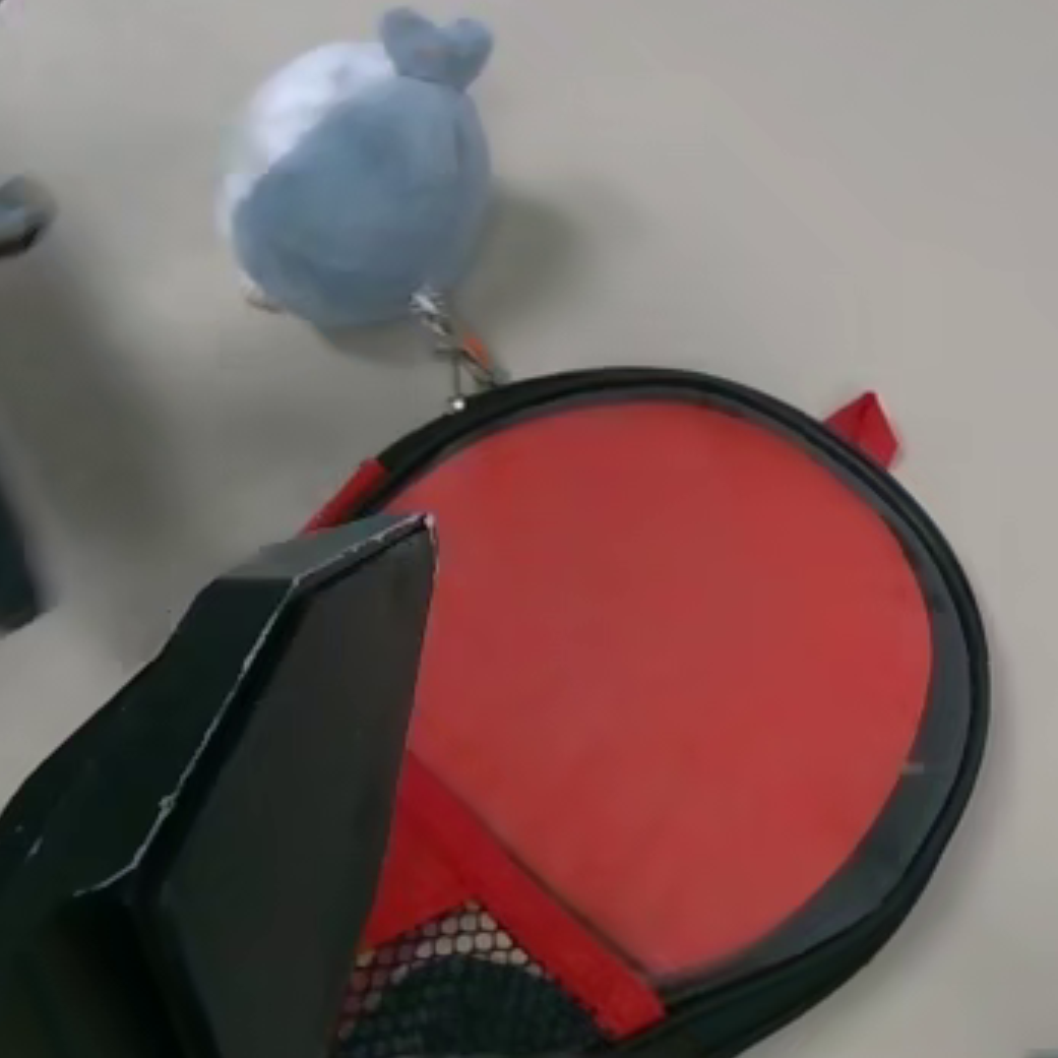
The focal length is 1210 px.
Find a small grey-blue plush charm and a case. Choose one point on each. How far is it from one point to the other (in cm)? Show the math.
Small grey-blue plush charm: pixel (358, 178), depth ≈ 30.2 cm
Case: pixel (650, 635), depth ≈ 29.4 cm
Offset in the image plane ≈ 13.5 cm
Depth offset = 30.2 - 29.4 = 0.8 cm
Distance = sqrt(offset in the image plane^2 + depth offset^2) = sqrt(13.5^2 + 0.8^2) = 13.5 cm
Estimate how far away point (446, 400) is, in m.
0.336
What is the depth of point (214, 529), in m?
0.302
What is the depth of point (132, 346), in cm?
33.2
